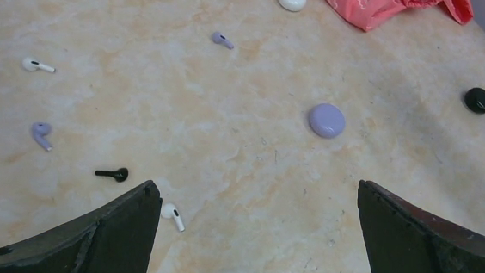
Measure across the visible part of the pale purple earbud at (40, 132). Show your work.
Actual size ≈ 2.5 cm
Edge pixels: (40, 122), (41, 145)
Size in the image = √((41 − 40)² + (145 − 122)²) = 23 px
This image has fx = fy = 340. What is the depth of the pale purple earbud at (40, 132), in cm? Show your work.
Depth = focal length × actual size ÷ size in the image = 340 × 2.5 ÷ 23 = 37.0 cm
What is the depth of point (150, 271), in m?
0.323
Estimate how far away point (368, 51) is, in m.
0.566
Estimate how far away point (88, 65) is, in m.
0.405
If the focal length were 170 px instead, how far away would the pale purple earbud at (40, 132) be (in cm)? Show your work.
Depth = focal length × actual size ÷ size in the image = 170 × 2.5 ÷ 23 = 18.5 cm
